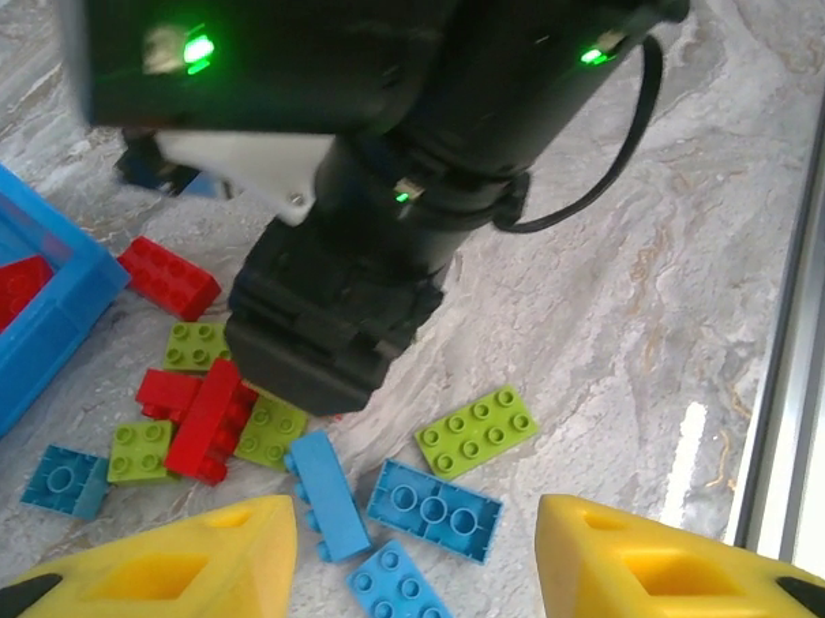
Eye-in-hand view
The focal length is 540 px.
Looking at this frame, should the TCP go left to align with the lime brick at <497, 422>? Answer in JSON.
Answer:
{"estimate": false}
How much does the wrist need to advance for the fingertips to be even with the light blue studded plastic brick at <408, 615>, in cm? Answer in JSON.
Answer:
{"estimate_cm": 9.8}
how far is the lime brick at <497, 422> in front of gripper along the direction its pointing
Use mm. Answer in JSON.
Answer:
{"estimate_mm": 180}
